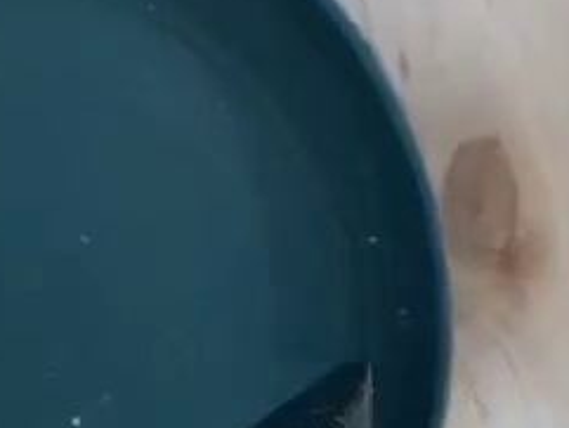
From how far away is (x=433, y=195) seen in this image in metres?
0.17

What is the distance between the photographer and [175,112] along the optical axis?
17.9 cm

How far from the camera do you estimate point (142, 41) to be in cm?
17.9

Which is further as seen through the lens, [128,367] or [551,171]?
[128,367]

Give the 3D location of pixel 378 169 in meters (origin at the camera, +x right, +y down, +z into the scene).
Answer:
(0.021, -0.010, 0.167)

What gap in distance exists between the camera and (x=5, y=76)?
0.613ft

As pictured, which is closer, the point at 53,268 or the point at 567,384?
the point at 567,384

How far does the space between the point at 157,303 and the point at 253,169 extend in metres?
0.04

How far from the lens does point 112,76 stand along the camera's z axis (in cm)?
18.2

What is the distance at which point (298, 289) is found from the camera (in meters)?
0.17

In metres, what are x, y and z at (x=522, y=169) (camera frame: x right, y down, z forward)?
(0.053, -0.010, 0.163)

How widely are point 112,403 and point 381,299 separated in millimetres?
69

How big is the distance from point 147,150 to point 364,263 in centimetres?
5.5

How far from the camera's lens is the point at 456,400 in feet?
0.56

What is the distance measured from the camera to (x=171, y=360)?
0.18 m

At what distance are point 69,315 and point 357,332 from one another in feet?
0.22

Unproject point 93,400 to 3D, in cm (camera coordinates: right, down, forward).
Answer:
(-4.4, 4.4, 18.8)

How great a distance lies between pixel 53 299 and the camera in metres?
0.19

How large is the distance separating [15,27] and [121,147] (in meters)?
0.04

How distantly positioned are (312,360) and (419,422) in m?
0.03
